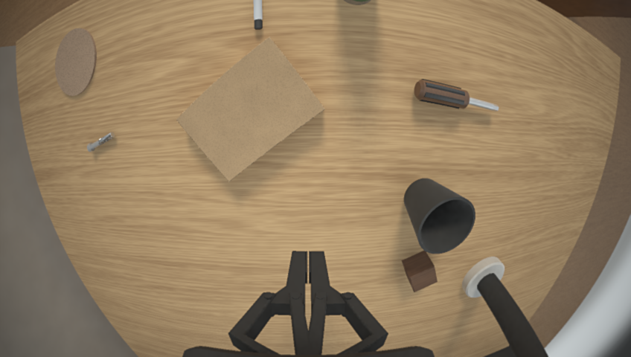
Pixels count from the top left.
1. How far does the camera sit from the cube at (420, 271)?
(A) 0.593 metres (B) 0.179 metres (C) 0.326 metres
C
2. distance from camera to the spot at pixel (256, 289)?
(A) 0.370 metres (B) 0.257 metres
A
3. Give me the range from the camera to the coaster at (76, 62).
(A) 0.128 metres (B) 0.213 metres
B
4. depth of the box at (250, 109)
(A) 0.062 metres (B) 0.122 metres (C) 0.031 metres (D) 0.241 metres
D
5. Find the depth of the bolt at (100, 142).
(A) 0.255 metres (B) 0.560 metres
A
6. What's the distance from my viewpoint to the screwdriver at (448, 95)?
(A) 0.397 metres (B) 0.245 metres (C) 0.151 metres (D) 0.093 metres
B
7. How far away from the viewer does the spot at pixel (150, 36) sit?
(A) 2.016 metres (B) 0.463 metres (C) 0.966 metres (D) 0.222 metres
D
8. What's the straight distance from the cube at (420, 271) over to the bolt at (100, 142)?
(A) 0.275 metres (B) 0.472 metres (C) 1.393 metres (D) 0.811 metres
B
